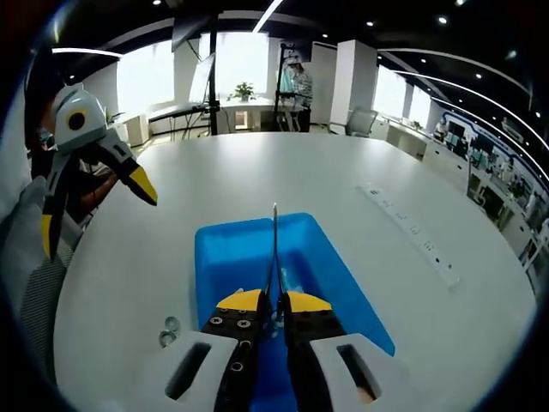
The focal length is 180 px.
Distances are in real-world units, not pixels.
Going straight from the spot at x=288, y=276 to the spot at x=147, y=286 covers 0.16 m.
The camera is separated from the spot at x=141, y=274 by 0.16 m.
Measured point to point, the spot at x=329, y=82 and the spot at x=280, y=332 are 4.79 m apart.
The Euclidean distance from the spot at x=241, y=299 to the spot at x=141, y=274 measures 0.17 m.
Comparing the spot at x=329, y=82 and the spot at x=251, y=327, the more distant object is the spot at x=329, y=82.
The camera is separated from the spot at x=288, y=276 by 0.19 m.
